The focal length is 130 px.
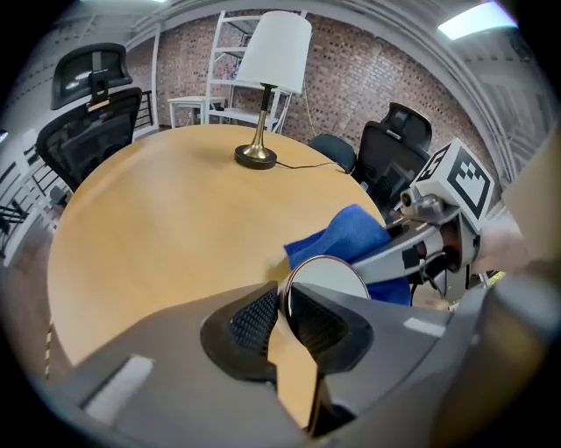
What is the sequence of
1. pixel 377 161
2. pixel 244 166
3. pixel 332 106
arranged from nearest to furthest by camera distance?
pixel 244 166 → pixel 377 161 → pixel 332 106

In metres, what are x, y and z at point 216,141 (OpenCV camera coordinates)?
(-0.243, -0.296, 0.418)

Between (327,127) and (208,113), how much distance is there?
1709 mm

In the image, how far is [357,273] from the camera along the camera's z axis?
11.3cm

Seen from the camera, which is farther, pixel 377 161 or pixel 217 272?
pixel 377 161

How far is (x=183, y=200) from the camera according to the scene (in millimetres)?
217

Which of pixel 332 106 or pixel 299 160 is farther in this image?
pixel 332 106

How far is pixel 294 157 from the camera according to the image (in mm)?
482

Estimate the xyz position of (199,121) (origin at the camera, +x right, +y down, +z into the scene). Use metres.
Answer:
(-1.525, -1.838, 1.847)

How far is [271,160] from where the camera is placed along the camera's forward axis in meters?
0.359

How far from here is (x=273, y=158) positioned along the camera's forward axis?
1.216 feet

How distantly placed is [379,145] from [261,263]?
95.7 centimetres

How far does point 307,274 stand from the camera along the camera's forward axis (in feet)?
0.382

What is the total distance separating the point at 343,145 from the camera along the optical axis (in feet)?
2.915

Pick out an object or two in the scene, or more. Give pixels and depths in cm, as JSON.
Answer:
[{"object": "mug", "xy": [330, 276], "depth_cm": 11.8}]

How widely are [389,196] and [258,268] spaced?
0.921 metres

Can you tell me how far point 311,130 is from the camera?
1801mm

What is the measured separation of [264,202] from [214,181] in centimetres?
12.6
